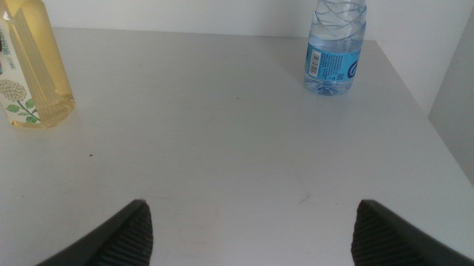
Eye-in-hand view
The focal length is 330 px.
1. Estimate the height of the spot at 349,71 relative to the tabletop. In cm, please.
~3.9 centimeters
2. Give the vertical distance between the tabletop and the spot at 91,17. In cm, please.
~2.2 centimeters
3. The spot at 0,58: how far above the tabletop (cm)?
~8.8 centimeters
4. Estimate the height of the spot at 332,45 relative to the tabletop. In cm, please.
~7.1 centimeters
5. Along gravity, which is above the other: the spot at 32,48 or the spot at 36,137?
the spot at 32,48
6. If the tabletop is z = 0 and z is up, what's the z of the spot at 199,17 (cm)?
~3.0 centimeters
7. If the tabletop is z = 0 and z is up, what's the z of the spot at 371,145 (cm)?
~0.0 centimeters
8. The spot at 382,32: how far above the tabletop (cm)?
~2.0 centimeters
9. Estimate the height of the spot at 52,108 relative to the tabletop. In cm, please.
~1.8 centimeters
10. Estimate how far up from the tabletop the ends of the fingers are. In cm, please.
~13.3 centimeters
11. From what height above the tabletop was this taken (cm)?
~23.0 centimeters
